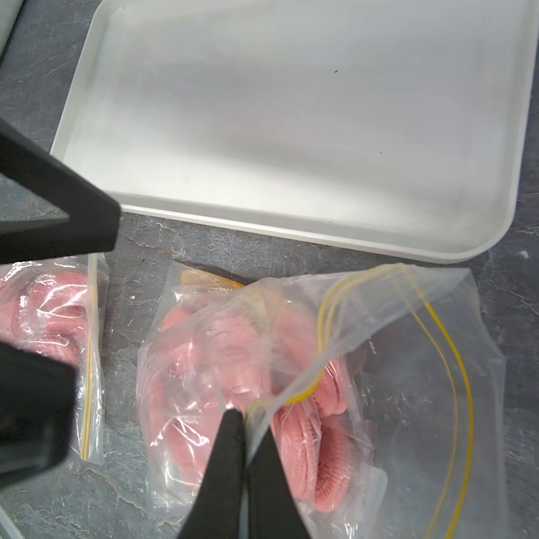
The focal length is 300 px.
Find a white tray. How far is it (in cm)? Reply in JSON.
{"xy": [282, 224], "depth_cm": 22.8}
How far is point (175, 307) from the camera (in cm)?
24.1
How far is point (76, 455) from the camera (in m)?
0.26
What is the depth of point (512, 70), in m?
0.19
